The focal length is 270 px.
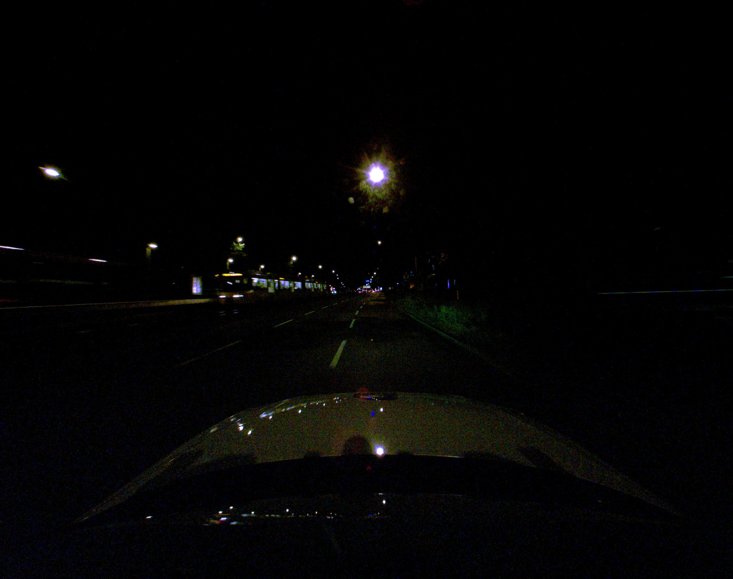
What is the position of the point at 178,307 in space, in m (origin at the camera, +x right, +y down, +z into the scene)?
(-15.30, 1.52, 21.74)

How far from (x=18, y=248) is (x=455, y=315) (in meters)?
19.0

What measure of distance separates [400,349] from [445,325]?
3.39m

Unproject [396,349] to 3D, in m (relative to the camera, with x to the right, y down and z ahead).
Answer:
(0.65, 1.57, 7.06)

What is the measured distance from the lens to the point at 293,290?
3950cm

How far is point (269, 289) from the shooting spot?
101ft

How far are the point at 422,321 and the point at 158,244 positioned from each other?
37.8 m

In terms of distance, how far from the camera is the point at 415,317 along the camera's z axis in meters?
14.0

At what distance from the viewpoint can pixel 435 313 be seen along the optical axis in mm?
12868

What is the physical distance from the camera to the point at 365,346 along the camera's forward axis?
24.5 feet

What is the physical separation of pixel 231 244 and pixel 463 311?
4764 cm

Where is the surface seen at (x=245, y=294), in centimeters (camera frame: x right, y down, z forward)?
(-1185, 59, 2569)

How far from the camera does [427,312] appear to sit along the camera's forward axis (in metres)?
13.5

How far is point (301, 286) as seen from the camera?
43716 millimetres

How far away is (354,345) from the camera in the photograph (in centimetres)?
767

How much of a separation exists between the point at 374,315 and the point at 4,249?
17.2 meters

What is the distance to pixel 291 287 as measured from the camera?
126ft
